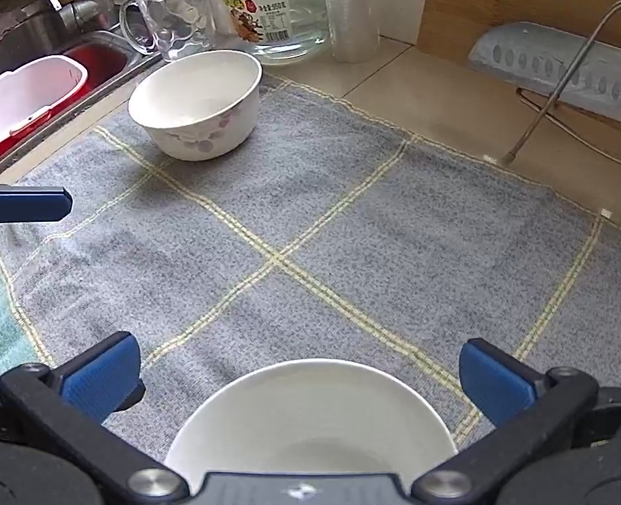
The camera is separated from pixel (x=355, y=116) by thirty-nine centimetres.
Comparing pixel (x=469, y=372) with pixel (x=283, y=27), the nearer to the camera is pixel (x=469, y=372).
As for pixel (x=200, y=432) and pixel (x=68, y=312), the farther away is pixel (x=68, y=312).
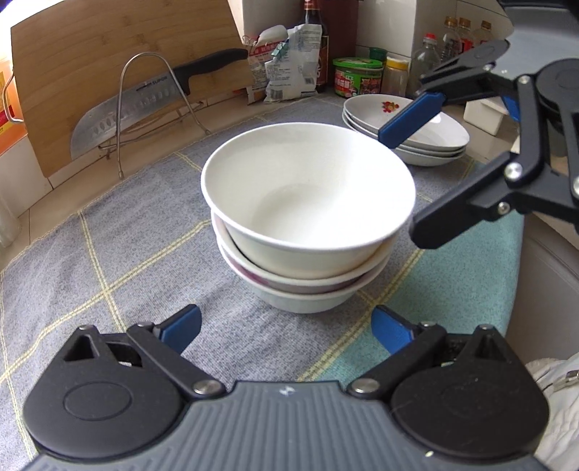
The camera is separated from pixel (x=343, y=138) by seventeen centimetres.
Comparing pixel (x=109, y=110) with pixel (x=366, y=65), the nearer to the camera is pixel (x=109, y=110).
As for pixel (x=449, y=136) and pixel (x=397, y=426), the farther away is pixel (x=449, y=136).
